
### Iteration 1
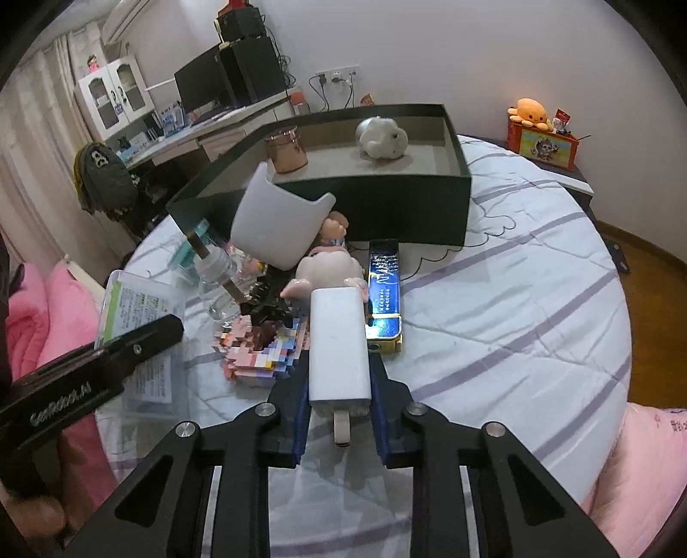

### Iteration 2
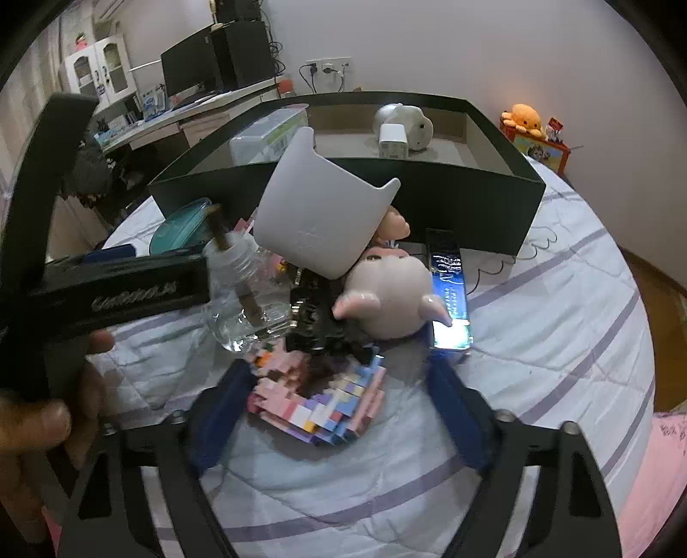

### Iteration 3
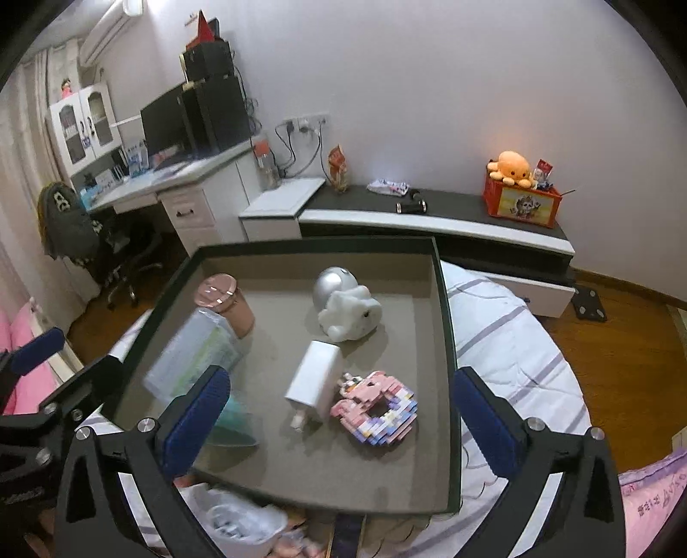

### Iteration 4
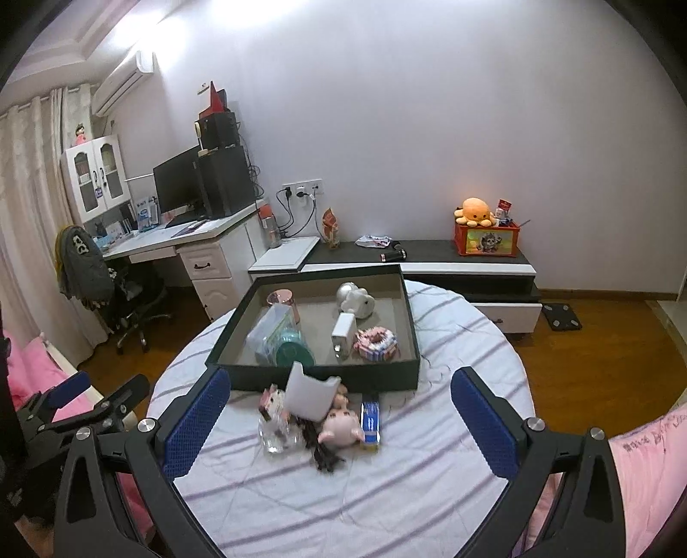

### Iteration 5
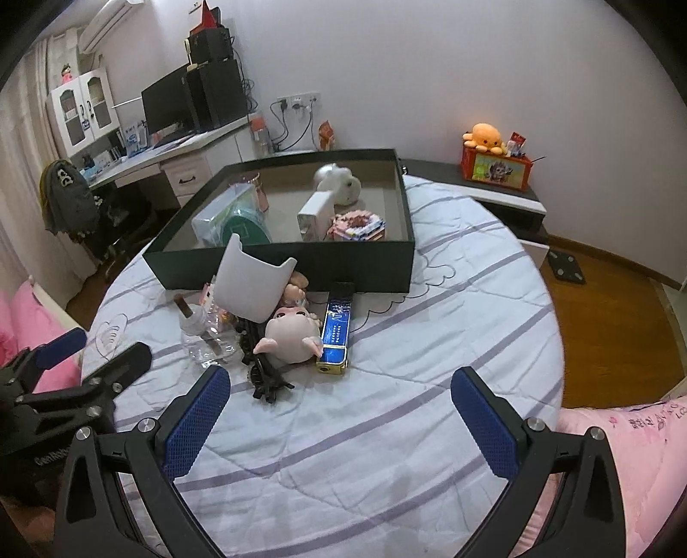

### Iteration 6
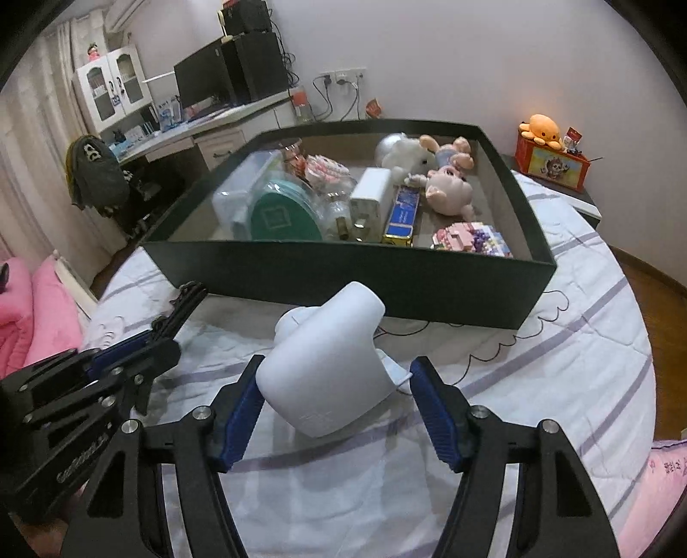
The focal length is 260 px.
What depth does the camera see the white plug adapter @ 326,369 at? ~85 millimetres
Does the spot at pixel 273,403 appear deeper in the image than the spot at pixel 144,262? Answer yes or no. no
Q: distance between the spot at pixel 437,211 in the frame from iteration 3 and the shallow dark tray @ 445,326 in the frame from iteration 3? ~934 millimetres
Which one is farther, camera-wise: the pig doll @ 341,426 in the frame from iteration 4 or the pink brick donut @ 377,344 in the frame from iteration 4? the pink brick donut
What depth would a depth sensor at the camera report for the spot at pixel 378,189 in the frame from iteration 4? ~1357 millimetres
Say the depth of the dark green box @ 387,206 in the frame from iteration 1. ~173 millimetres
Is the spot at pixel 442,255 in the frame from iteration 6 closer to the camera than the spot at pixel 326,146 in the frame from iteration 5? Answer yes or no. yes
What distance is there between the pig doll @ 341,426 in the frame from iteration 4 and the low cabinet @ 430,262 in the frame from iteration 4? ~1088 millimetres
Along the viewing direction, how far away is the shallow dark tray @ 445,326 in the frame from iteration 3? ~184 millimetres
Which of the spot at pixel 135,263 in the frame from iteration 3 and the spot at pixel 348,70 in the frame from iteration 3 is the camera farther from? the spot at pixel 135,263 in the frame from iteration 3
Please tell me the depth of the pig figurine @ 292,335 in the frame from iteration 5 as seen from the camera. ~171 millimetres
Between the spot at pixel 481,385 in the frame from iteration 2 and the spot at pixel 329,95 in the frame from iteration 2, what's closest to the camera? the spot at pixel 481,385 in the frame from iteration 2
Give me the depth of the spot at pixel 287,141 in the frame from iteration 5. ~1319 millimetres
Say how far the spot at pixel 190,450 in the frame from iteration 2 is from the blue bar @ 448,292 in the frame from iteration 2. ~124 millimetres
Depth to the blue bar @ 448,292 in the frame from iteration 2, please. ~122 millimetres
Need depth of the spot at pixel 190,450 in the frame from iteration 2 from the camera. ~57 millimetres
